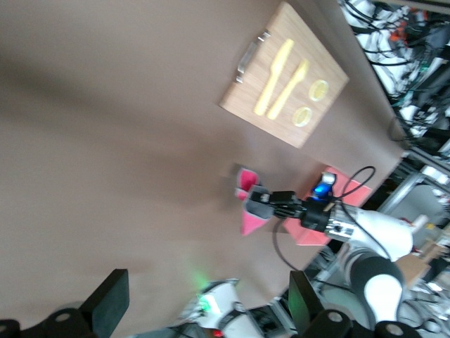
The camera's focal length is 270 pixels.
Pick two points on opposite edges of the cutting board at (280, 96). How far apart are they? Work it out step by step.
Physical span ≈ 23.7 cm
Opposite edges: (261, 128), (316, 38)
Apparent span = √((316 - 261)² + (128 - 38)²) = 105 px
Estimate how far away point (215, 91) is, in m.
0.561
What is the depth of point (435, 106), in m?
1.150
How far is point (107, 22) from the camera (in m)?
0.394
